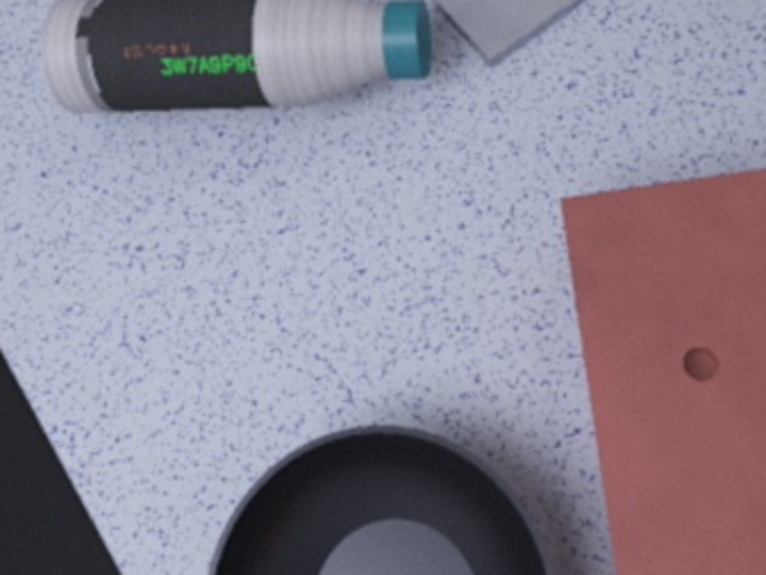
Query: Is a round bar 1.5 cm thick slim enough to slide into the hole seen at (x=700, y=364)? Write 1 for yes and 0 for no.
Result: 0
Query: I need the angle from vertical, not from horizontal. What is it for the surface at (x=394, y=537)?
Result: 90 degrees
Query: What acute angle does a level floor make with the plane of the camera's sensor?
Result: 21 degrees
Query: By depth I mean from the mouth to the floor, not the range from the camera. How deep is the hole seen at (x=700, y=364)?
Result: 0.6 cm
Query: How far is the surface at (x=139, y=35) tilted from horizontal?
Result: 15 degrees
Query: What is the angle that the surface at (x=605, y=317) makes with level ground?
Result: 0 degrees
